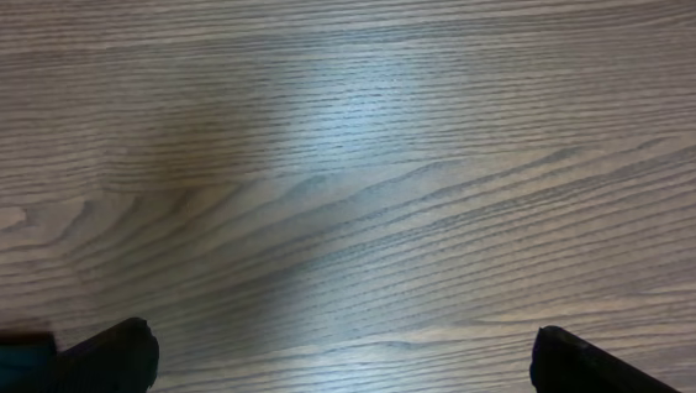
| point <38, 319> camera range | 0.25 m |
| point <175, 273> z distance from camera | 0.26 m |
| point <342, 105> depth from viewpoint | 0.26 m |
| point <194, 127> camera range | 0.25 m |
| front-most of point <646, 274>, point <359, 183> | Point <359, 183> |
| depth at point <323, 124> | 0.26 m |
